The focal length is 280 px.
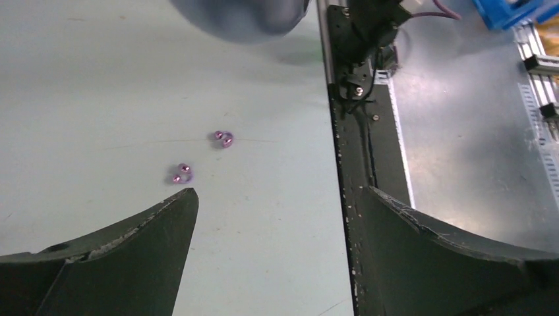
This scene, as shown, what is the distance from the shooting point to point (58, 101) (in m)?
0.38

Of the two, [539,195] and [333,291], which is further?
[539,195]

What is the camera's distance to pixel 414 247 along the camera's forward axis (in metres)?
0.09

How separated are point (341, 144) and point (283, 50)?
19.2 centimetres

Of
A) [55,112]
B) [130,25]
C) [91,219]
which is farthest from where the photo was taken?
[130,25]

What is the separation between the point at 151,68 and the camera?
421mm

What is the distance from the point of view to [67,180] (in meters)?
0.35

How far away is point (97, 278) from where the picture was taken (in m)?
0.07

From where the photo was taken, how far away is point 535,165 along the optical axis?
22.50 inches

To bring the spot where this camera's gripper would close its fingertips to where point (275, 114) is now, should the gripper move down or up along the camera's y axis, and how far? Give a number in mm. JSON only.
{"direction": "up", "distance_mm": 88}

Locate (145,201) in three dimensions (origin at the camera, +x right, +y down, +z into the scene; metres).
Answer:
(-0.178, 0.056, 0.369)

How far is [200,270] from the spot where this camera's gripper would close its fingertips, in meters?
0.27

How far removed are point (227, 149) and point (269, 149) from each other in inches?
2.50

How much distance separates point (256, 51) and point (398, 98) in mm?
272

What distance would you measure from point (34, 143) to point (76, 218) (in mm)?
112

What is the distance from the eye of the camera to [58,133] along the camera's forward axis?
364 mm

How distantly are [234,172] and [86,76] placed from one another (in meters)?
0.25

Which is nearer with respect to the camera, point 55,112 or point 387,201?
point 387,201

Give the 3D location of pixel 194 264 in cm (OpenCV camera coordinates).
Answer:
(-11.2, 13.6, 36.4)

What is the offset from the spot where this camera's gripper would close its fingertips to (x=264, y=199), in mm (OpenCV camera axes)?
(-24, 41, 261)

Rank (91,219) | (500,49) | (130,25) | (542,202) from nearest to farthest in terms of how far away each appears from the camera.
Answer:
(91,219) < (130,25) < (542,202) < (500,49)

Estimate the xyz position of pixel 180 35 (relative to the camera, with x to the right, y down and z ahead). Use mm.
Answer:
(-161, -196, 448)

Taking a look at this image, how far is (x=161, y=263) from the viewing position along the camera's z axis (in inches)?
4.22

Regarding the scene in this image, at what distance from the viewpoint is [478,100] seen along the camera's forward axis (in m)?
0.58

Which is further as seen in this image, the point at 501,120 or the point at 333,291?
the point at 501,120

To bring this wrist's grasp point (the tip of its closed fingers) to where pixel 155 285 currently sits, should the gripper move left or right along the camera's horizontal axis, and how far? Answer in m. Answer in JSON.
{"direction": "left", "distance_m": 0.044}

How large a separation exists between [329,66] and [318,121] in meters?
0.11
